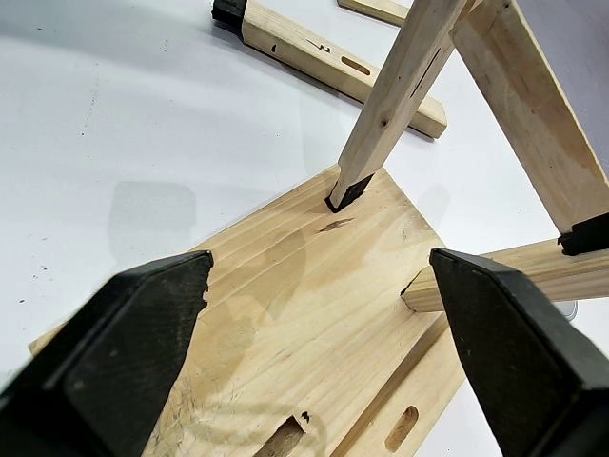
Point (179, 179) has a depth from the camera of 200 mm.
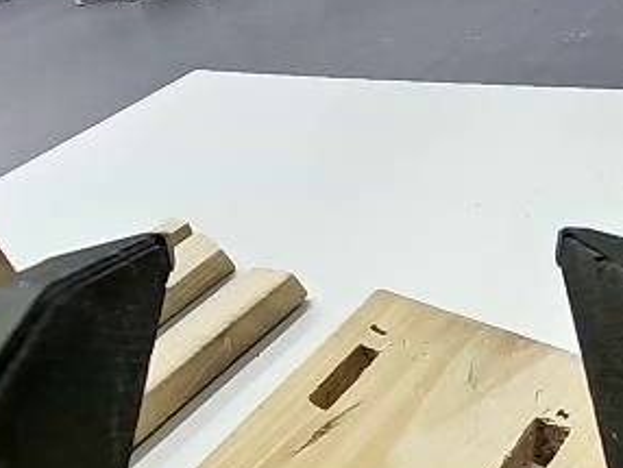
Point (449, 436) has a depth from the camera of 230 mm.
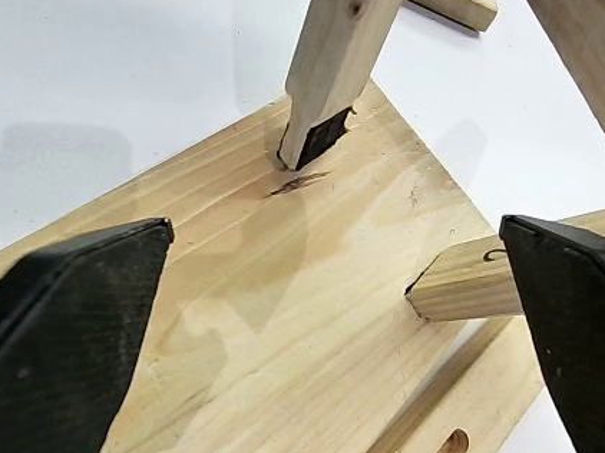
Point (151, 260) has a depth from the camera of 94 mm.
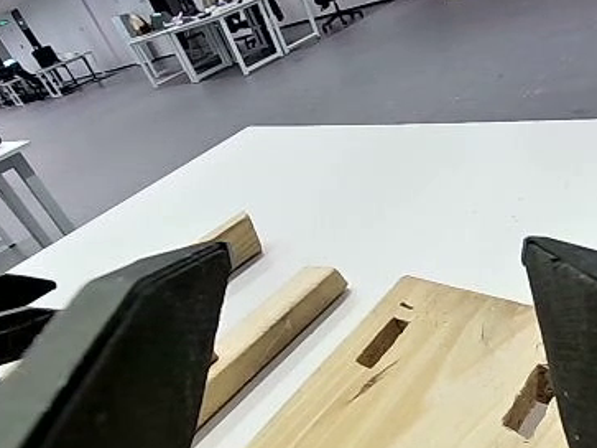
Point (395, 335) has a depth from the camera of 263 mm.
